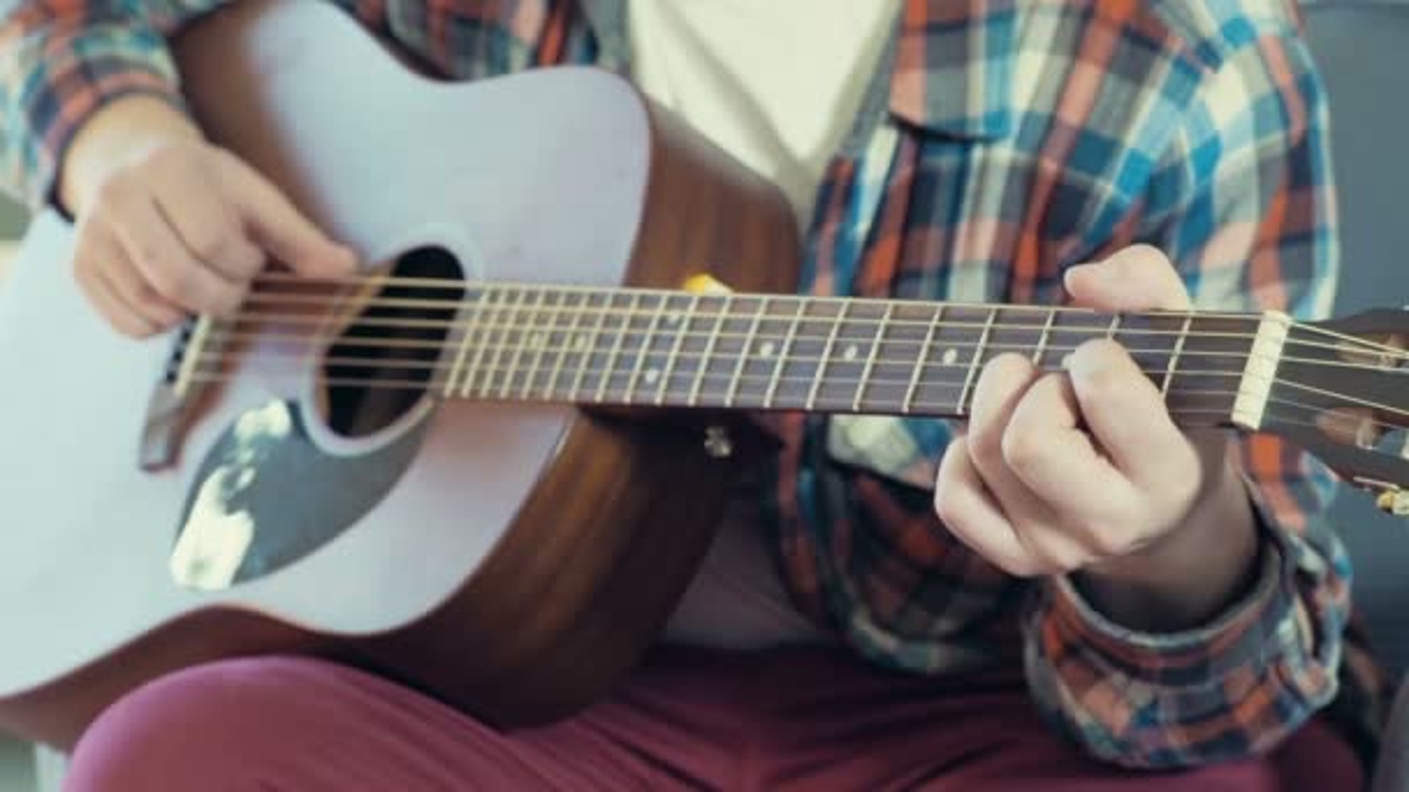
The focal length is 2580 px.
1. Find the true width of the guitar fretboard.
4.7 cm
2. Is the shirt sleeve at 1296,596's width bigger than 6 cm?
yep
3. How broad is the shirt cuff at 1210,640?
12.0 cm
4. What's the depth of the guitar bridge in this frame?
140.1 cm
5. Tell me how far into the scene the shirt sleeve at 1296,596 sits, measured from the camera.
121.5 cm
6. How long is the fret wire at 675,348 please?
5.4 cm
